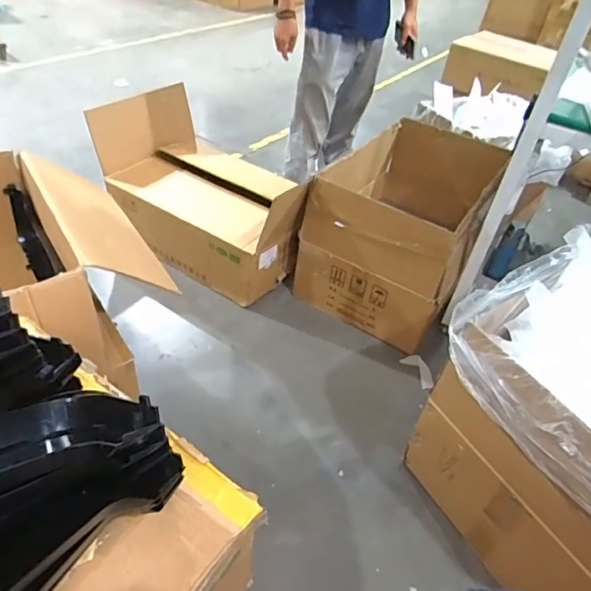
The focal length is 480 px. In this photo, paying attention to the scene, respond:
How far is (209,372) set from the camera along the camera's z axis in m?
1.416

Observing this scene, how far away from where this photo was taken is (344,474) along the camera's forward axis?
1.229 metres

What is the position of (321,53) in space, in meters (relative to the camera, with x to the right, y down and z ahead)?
(0.088, -0.834, 1.669)

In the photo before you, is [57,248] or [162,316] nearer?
[57,248]

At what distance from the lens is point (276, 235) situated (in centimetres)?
150.9

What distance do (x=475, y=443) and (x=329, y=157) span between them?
139.9 centimetres

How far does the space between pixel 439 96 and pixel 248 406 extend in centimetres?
150.6

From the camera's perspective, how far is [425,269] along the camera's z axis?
135.4 cm

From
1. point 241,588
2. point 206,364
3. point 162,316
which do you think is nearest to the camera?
point 241,588

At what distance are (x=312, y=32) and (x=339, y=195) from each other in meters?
0.670

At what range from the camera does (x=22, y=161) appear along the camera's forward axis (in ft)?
3.925

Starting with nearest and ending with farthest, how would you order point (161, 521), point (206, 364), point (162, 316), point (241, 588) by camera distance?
point (161, 521) → point (241, 588) → point (206, 364) → point (162, 316)

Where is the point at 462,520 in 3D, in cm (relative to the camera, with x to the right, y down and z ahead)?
(38.4, 51.6, 111.0)

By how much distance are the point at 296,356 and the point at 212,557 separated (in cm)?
88.5

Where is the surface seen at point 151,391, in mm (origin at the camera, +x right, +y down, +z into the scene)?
(-428, 284, 1433)

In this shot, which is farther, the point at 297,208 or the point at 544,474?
the point at 297,208

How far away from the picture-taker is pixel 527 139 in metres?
1.172

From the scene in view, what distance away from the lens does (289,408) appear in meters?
1.382

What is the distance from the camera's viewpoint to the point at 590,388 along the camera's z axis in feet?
3.179

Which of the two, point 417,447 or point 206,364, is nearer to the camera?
point 417,447

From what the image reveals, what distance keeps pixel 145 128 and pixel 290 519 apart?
4.641 feet

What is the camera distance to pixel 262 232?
145.1cm

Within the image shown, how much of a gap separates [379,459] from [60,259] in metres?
0.937
